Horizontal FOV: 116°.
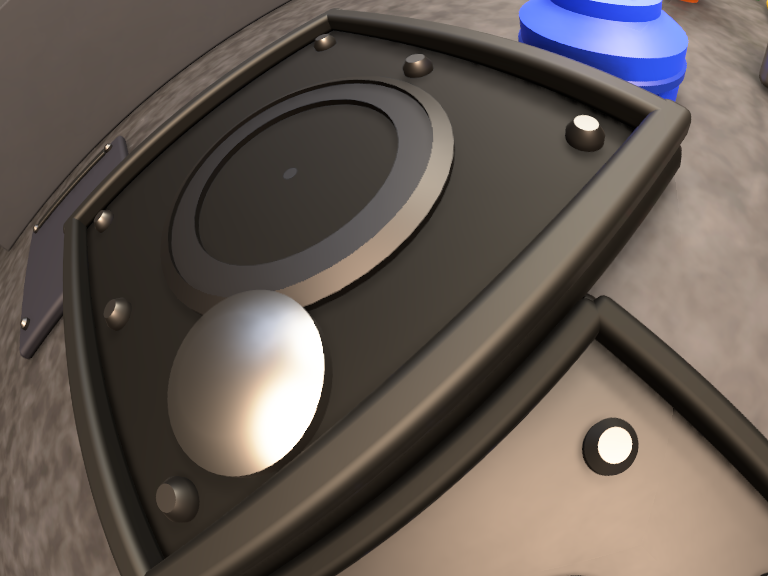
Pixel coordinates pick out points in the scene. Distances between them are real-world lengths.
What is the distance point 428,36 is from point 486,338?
0.390 metres

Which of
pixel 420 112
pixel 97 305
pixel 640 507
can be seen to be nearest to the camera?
pixel 640 507

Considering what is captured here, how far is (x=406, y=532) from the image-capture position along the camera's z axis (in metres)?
0.202

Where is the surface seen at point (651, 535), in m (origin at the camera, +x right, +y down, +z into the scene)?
(0.161, 0.149, 0.154)

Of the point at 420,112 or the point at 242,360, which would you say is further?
the point at 420,112

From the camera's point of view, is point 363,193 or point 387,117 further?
point 387,117

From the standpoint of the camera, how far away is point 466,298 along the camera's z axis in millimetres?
245

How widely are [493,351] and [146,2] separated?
46.75 inches

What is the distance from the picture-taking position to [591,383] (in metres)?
0.214

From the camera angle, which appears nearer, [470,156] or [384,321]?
[384,321]

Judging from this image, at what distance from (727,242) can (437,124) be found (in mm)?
297

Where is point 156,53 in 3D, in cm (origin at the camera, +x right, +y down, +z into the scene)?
(-65.1, -67.1, 80.5)

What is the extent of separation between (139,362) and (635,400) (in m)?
0.405

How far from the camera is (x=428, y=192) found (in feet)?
0.933

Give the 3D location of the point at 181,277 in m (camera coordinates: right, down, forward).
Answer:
(-0.187, -0.010, 0.318)

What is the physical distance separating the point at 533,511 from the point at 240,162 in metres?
0.438

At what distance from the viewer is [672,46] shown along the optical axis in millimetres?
263

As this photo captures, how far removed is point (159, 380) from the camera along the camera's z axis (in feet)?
0.937

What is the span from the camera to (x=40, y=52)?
1.856ft

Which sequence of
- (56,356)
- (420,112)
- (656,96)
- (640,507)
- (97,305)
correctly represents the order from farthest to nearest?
1. (56,356)
2. (97,305)
3. (420,112)
4. (656,96)
5. (640,507)

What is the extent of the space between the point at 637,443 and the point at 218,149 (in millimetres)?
512

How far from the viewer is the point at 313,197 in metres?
0.335

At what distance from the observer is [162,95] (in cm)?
83.5
